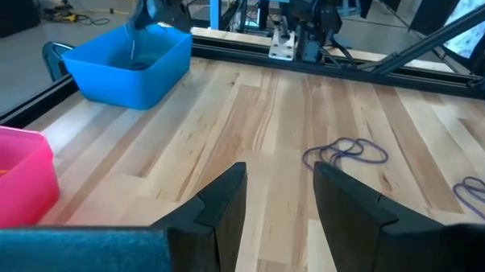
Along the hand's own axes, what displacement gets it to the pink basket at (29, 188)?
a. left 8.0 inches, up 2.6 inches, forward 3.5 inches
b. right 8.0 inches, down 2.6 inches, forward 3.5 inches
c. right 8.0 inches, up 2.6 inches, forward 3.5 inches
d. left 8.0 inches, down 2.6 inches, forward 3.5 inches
d
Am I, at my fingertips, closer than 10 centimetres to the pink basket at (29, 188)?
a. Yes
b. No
b
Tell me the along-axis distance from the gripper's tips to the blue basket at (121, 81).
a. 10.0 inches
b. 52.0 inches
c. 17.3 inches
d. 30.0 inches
a
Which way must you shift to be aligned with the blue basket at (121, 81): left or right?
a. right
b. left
b
